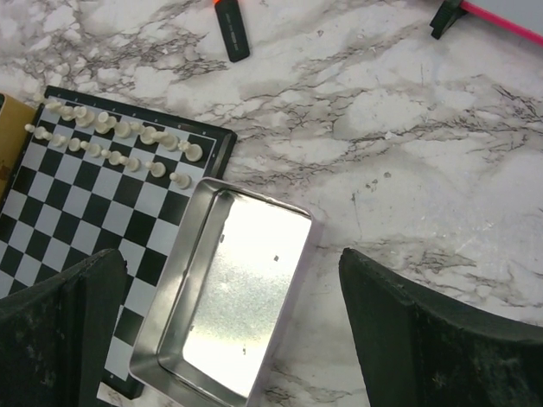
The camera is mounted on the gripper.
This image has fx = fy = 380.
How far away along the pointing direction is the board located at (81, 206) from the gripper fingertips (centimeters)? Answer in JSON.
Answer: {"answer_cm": 19.4}
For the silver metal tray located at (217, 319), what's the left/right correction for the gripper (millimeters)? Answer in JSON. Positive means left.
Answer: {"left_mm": 19}
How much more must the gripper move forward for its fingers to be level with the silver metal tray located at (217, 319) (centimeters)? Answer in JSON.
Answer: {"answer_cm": 6.9}
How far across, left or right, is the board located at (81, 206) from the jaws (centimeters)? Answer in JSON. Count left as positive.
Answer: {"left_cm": 17.8}
